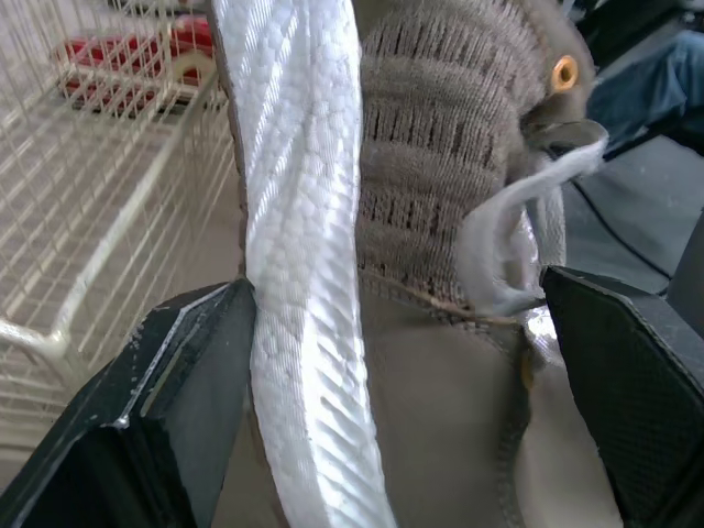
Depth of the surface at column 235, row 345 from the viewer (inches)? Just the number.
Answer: 3.2
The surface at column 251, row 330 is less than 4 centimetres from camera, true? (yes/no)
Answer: no
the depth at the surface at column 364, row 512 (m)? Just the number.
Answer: 0.087
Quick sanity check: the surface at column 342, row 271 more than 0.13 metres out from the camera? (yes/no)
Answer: no
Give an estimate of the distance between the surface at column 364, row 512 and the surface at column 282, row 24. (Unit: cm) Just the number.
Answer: 11.1
